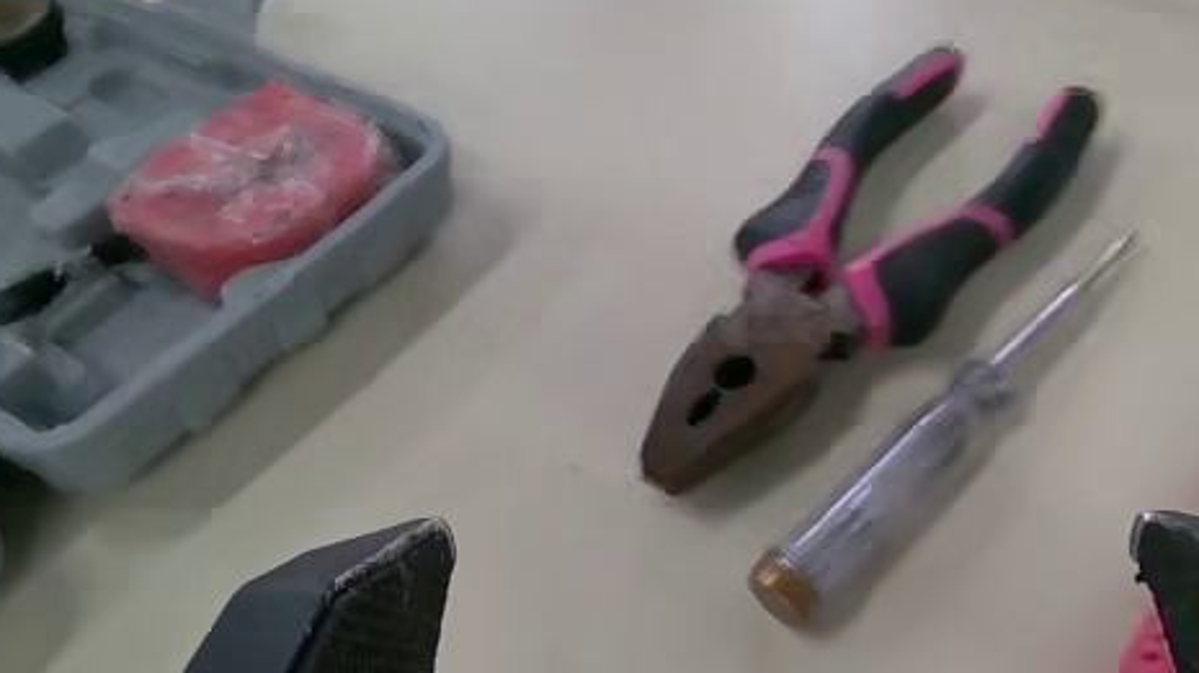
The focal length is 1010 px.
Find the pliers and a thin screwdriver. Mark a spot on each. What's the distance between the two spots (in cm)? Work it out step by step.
Pliers: pixel (805, 313), depth ≈ 20.7 cm
Thin screwdriver: pixel (888, 504), depth ≈ 18.6 cm
Gap across the image ≈ 4.0 cm
Depth gap = 20.7 - 18.6 = 2.1 cm
Distance = √(gap across the image² + depth gap²) = √(4.0² + 2.1²) = 4.5 cm
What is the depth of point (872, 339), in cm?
21.0
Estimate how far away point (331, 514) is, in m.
0.193
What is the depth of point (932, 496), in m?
0.190
